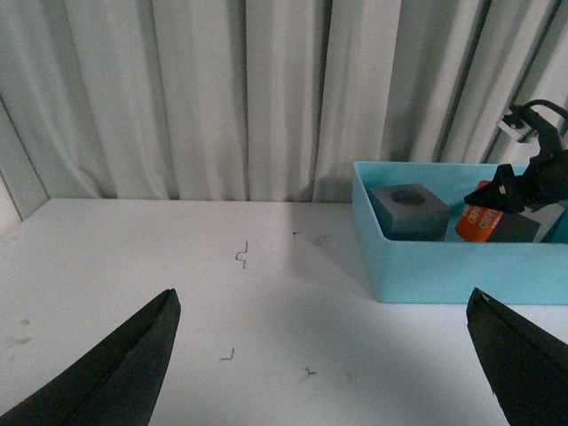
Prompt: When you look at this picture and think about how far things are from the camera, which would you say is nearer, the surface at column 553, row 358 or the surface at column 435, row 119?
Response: the surface at column 553, row 358

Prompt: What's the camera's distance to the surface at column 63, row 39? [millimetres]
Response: 522 mm

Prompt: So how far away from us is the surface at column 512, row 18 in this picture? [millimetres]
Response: 482 mm

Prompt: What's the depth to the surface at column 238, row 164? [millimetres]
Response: 641 mm

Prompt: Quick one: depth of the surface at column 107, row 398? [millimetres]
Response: 67 mm

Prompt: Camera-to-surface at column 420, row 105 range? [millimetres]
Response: 577 mm

